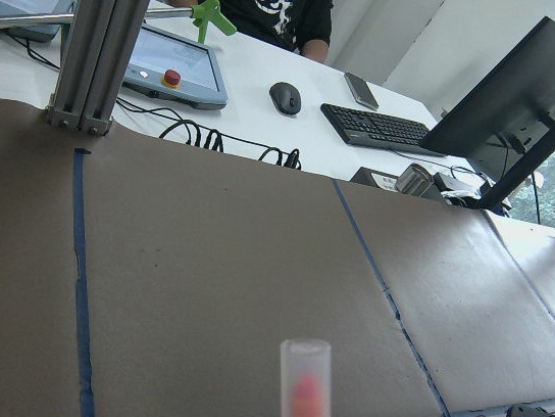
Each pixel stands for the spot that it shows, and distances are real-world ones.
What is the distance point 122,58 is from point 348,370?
0.415 m

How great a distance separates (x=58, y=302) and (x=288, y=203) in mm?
351

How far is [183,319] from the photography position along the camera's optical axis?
0.456m

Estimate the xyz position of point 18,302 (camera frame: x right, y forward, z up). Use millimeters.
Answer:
(-214, 388, -77)

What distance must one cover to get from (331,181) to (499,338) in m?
0.350

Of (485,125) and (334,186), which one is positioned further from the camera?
(485,125)

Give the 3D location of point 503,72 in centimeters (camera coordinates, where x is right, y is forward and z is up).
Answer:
(41.2, 87.6, 24.8)

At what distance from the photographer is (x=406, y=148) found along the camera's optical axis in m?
1.292

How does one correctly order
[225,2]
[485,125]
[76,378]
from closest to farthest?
[76,378] → [485,125] → [225,2]

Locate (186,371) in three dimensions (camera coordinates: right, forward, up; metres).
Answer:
(-0.082, 0.419, -0.146)

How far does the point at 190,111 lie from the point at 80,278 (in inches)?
21.05

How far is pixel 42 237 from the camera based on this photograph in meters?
0.441

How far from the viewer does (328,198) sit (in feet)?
2.434

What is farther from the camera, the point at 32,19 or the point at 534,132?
the point at 534,132

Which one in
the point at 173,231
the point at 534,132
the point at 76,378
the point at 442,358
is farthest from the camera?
the point at 534,132

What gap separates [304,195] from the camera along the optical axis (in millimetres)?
713

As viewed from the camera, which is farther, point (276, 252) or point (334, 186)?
point (334, 186)

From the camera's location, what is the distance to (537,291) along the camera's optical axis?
2.890 ft

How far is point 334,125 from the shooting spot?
1178 mm

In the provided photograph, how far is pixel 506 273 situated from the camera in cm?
87.0

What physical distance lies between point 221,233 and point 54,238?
0.188 metres

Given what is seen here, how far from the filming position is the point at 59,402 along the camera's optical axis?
13.80 inches

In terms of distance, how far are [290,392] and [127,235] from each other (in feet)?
1.260
